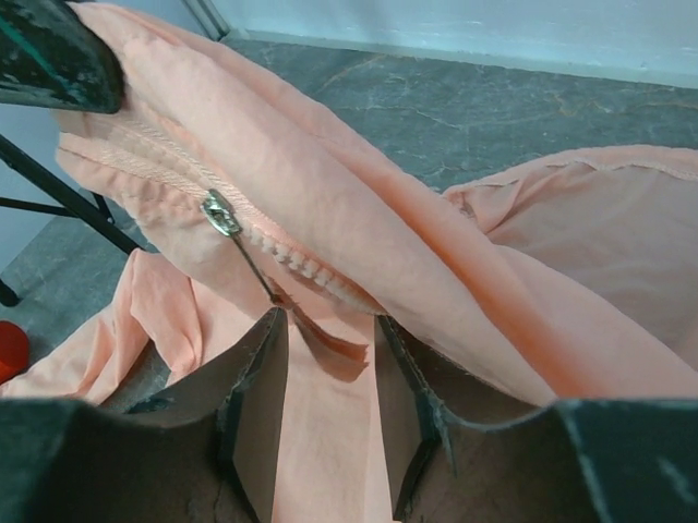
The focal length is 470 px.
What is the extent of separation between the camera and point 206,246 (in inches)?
5.19

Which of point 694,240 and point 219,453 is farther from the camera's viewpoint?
point 694,240

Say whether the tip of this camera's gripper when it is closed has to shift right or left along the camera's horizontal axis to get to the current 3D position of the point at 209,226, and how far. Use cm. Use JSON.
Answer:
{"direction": "left", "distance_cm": 3.1}

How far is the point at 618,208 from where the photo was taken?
0.964 feet

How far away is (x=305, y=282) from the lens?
0.410 feet

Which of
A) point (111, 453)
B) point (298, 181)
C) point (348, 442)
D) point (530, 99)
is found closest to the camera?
point (111, 453)

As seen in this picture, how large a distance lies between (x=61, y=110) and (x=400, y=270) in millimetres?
86

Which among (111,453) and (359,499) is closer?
(111,453)

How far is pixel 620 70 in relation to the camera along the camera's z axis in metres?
0.359

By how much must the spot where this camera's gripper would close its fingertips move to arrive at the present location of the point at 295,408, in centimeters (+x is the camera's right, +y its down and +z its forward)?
(-3.0, 7.9, 15.9)

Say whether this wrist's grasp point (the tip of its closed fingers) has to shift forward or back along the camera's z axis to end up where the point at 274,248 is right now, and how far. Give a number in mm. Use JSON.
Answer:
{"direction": "back", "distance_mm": 33}

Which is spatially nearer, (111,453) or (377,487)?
(111,453)

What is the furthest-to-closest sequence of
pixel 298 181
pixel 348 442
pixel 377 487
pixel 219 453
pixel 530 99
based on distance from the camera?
pixel 530 99
pixel 348 442
pixel 377 487
pixel 298 181
pixel 219 453

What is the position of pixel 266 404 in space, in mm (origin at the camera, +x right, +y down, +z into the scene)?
(-17, 30, 97)

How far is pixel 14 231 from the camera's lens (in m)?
0.629

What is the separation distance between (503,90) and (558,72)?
4.4 centimetres

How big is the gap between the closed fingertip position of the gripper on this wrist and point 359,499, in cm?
16.1

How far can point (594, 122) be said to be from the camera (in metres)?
0.341

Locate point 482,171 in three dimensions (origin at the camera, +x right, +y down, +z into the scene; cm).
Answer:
(10.1, -6.8, 35.9)

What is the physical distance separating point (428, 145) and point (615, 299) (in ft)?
0.640

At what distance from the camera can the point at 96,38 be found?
0.091 meters

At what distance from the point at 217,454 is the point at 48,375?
0.448 meters

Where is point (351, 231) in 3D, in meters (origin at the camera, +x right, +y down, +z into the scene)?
(0.000, -0.006, 0.088)

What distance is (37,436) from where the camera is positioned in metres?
0.032

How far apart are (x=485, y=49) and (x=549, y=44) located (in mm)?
58

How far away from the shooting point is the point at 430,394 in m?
0.081

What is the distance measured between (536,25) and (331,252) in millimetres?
400
